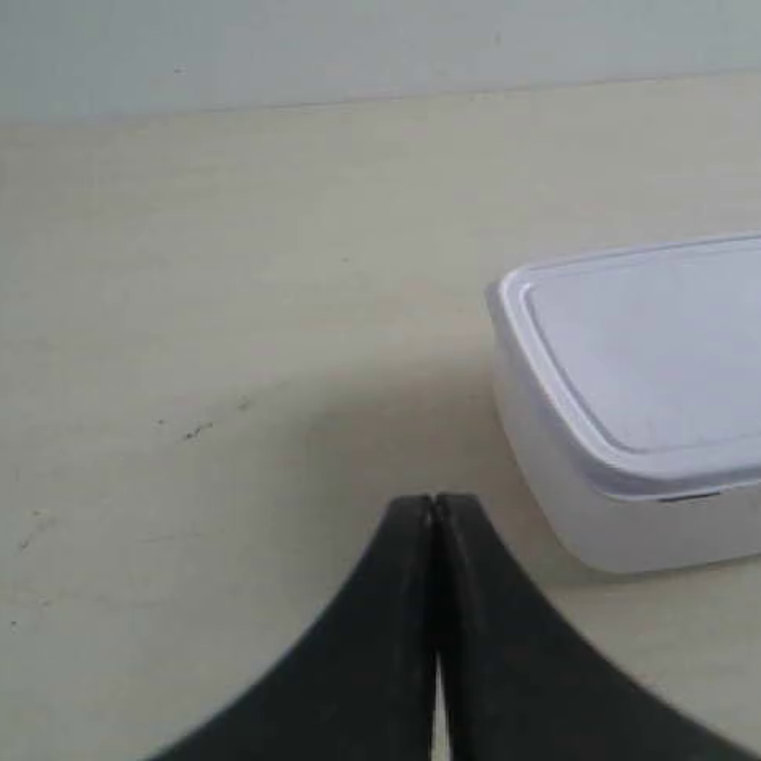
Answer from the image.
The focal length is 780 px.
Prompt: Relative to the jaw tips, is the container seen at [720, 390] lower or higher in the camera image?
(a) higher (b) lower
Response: (a)

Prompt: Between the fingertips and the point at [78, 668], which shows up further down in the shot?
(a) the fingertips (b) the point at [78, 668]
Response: (b)

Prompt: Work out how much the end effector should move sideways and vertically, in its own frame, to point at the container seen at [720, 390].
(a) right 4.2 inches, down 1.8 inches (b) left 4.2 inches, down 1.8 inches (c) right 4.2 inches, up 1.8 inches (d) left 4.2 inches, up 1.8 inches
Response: (a)

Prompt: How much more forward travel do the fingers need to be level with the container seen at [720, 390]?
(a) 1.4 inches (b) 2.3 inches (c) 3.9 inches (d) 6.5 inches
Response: (d)

